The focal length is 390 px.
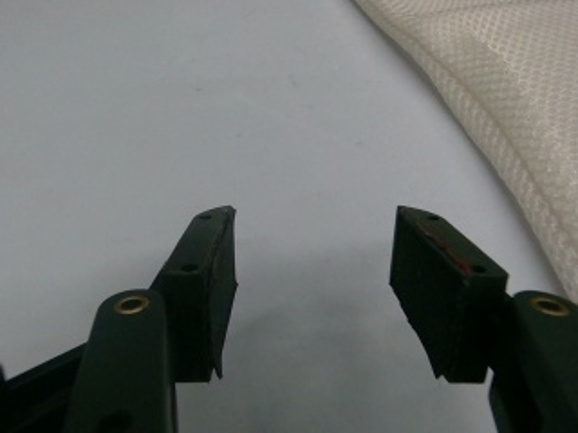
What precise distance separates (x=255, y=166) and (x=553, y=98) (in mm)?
134

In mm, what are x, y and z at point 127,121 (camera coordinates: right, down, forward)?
(-71, -41, 169)

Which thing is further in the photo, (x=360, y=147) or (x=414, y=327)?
(x=360, y=147)

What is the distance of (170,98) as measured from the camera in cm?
18.0

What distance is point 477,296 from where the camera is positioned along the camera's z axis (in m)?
0.071

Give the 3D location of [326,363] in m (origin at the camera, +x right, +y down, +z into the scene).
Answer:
(0.010, 0.042, 0.112)

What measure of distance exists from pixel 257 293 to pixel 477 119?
4.84 inches

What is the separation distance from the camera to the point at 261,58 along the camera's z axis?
20.4cm

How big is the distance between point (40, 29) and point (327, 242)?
202mm

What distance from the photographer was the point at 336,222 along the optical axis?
0.143 meters

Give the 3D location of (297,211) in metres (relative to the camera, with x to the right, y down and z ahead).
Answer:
(0.003, -0.002, 0.145)

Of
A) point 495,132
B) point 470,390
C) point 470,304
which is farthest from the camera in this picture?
point 495,132

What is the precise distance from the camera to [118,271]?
0.414 feet

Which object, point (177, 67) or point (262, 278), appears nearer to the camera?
point (262, 278)

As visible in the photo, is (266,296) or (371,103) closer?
(266,296)

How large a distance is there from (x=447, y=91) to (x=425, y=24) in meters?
0.046

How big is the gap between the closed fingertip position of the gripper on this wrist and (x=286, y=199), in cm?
3.7

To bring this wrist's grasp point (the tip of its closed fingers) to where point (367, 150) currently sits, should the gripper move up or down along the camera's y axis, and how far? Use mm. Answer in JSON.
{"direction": "up", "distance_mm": 35}

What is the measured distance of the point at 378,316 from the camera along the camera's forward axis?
122 mm

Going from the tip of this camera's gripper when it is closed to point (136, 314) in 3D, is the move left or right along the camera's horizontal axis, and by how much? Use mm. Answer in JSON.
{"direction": "left", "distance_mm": 31}

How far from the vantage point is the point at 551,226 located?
14.0 centimetres

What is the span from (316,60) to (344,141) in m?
0.063

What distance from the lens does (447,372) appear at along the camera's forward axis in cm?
7.8

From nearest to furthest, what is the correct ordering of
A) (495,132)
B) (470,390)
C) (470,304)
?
(470,304)
(470,390)
(495,132)

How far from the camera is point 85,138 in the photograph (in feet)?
0.529

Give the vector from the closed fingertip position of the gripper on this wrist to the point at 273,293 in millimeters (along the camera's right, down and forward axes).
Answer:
(-11, 17, 11)

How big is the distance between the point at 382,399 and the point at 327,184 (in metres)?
0.078
